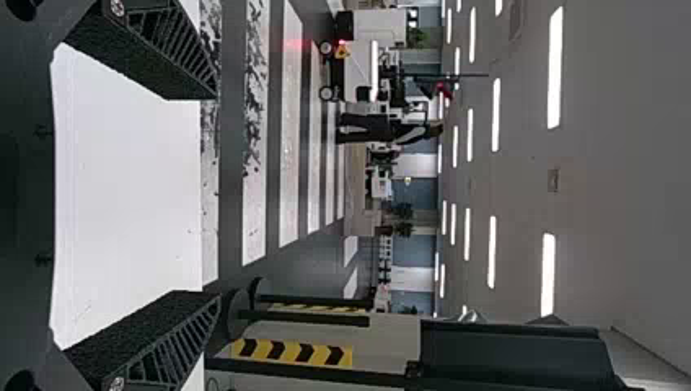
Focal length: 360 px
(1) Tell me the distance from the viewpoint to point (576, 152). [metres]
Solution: 3.31
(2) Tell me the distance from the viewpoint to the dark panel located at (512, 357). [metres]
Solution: 1.39
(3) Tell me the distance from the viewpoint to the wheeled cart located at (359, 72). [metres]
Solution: 4.30
